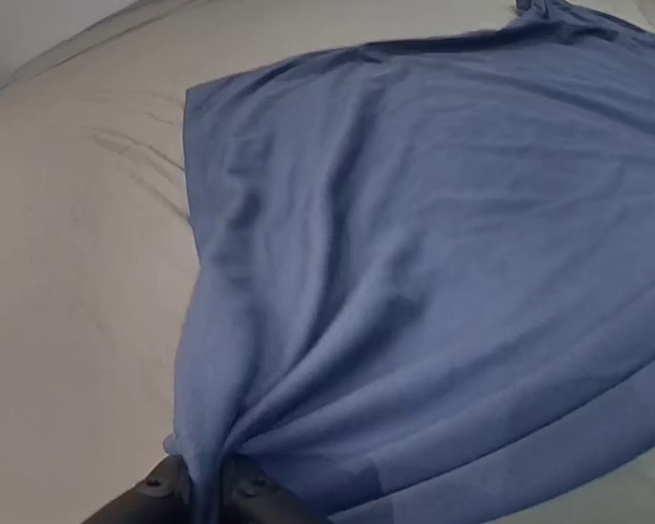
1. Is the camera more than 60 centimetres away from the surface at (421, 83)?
No.
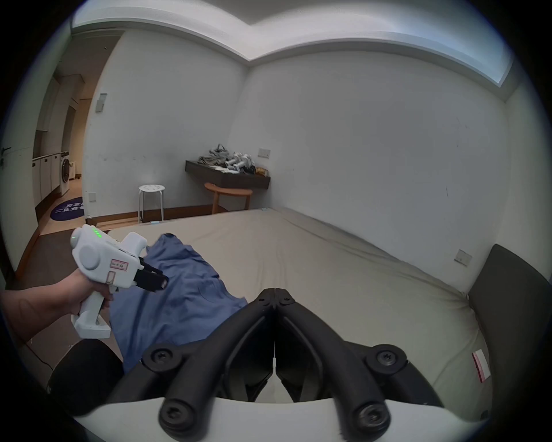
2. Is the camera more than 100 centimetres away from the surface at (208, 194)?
Yes.
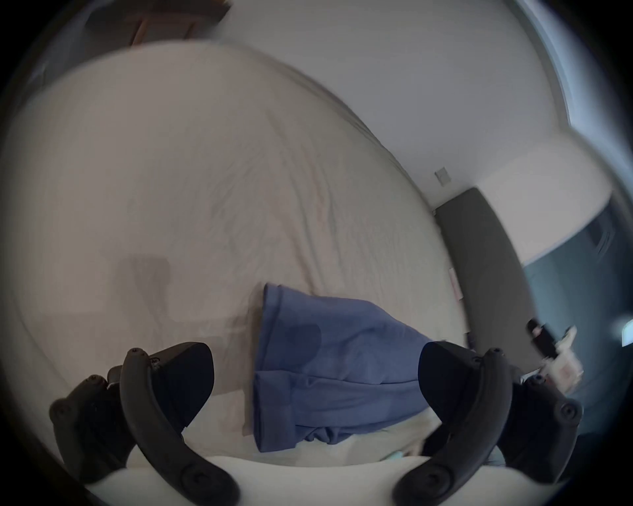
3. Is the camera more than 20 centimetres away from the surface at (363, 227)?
Yes.
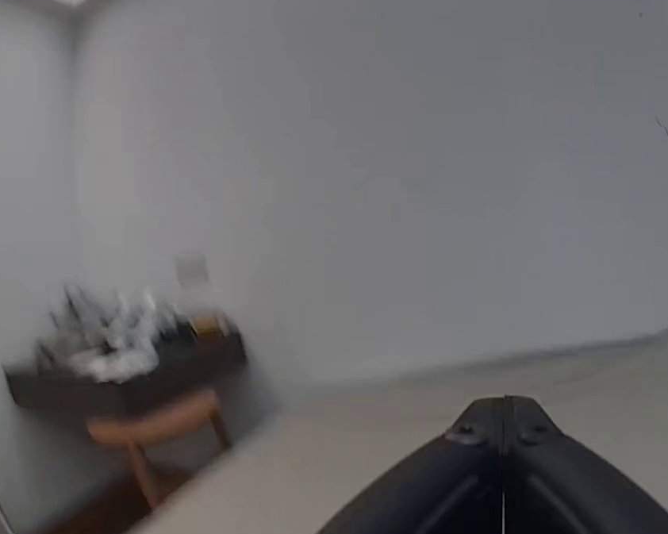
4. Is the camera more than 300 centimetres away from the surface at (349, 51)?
No.
